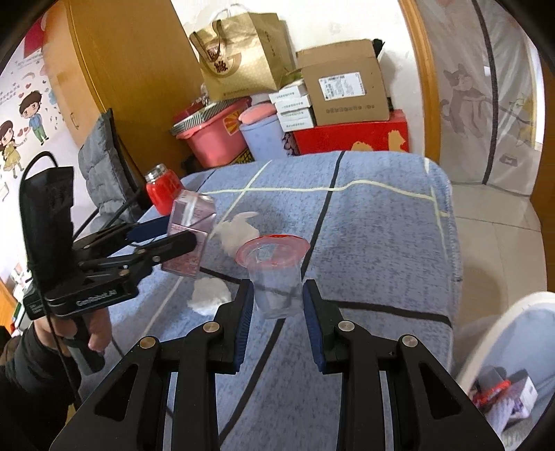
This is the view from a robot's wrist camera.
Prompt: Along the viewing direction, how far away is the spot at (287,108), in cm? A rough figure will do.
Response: About 62 centimeters.

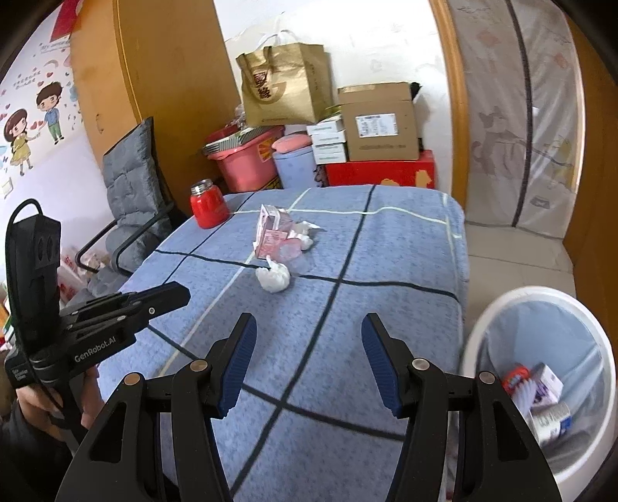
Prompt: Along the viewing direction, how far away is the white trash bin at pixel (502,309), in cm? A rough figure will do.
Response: About 20 centimeters.

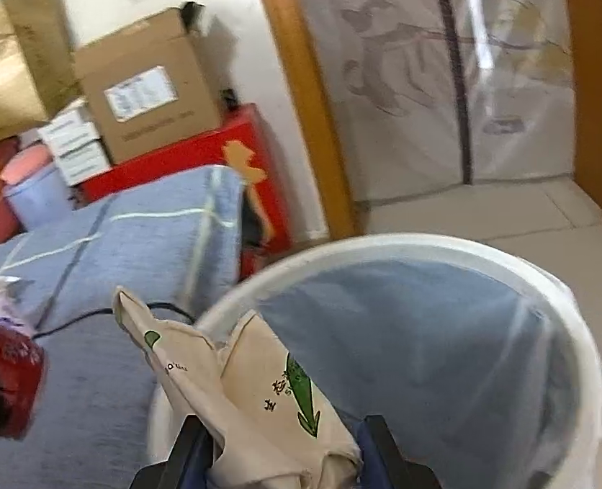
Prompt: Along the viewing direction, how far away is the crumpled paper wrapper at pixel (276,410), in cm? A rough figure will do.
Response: About 11 centimeters.

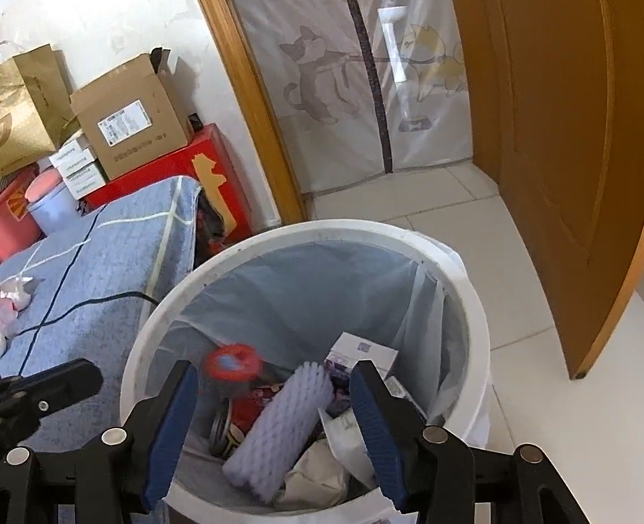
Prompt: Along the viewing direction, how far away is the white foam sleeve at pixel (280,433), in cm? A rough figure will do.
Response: About 21 centimeters.

